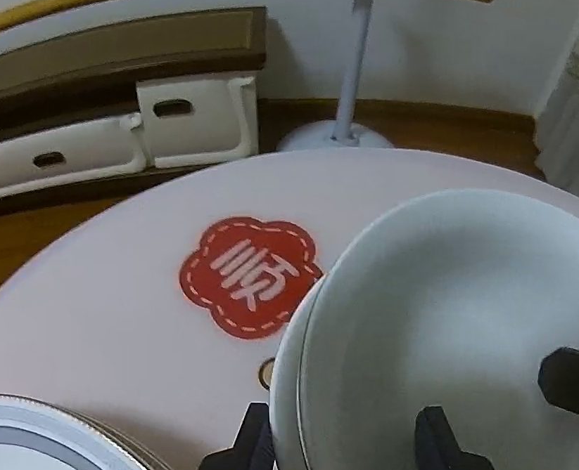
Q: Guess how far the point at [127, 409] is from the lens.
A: 0.175 m
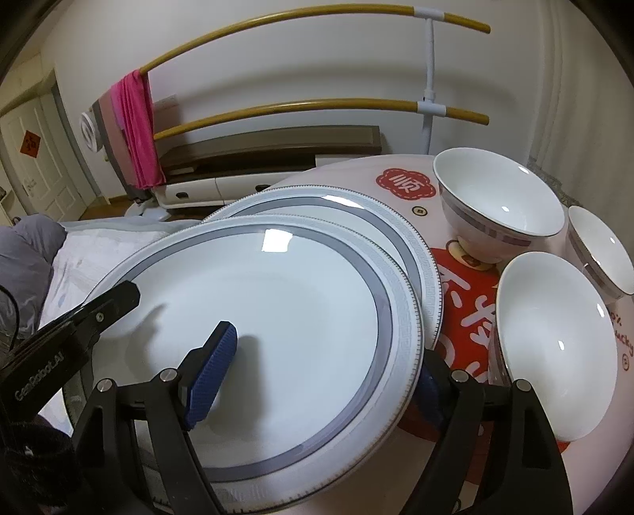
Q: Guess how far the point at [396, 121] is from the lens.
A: 1.162 m
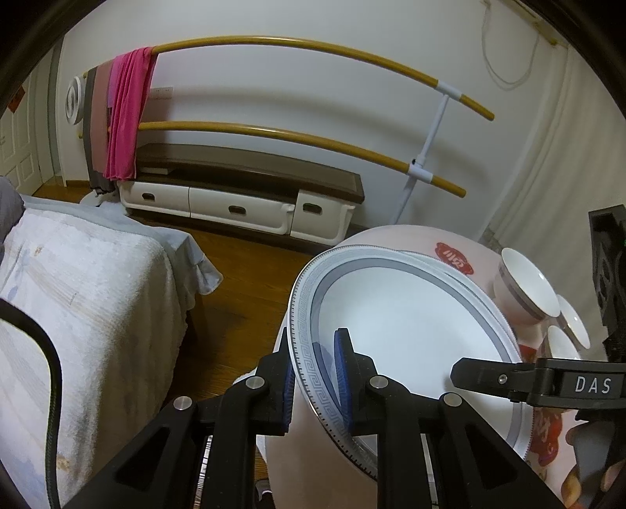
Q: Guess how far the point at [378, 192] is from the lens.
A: 1.445 m
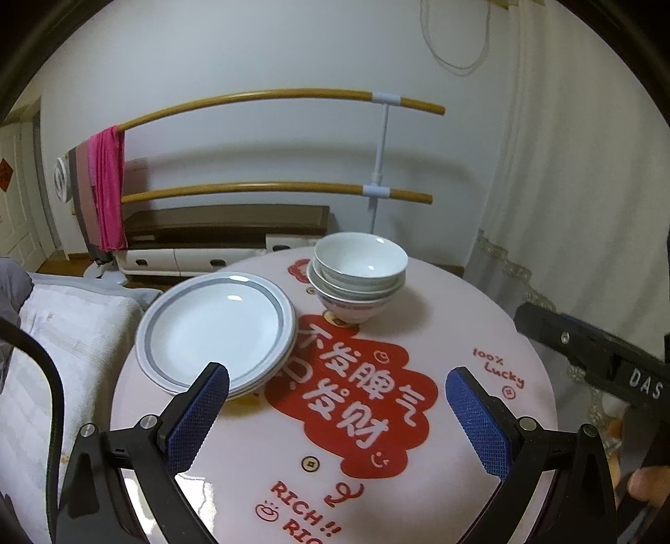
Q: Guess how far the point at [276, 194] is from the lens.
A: 1.483 m
